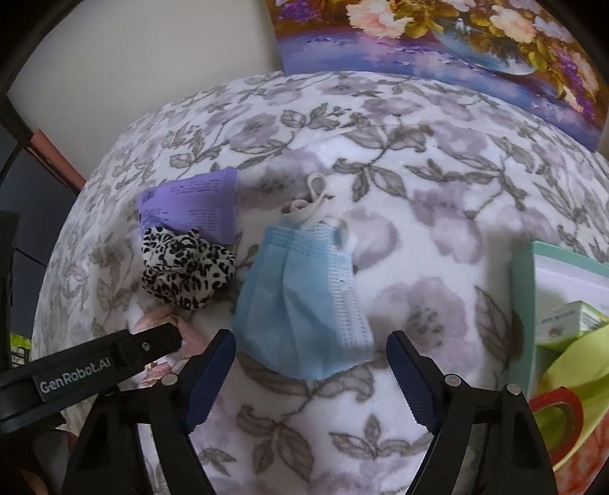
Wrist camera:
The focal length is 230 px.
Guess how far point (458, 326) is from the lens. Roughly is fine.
Depth: 12 cm.
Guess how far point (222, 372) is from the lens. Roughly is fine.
Depth: 9 cm.
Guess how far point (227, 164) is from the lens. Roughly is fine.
Depth: 21 cm.
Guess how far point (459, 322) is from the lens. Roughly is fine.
Depth: 12 cm.
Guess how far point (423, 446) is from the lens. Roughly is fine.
Depth: 9 cm.
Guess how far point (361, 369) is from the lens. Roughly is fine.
Depth: 12 cm.
